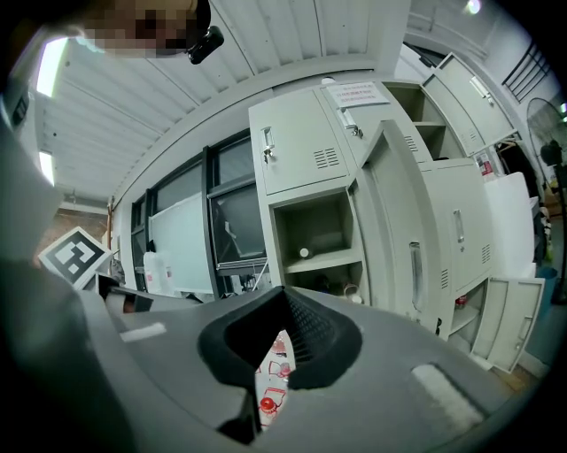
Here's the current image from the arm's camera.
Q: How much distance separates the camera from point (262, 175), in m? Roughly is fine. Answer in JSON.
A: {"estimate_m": 0.42}
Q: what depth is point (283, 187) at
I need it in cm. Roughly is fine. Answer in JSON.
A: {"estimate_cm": 40}
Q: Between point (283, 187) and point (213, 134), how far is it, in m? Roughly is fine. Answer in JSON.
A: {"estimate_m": 1.55}
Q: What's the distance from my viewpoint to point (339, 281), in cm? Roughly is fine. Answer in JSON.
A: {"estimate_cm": 68}
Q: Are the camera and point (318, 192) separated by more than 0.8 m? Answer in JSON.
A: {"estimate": false}
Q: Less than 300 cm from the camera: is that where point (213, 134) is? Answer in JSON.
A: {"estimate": true}
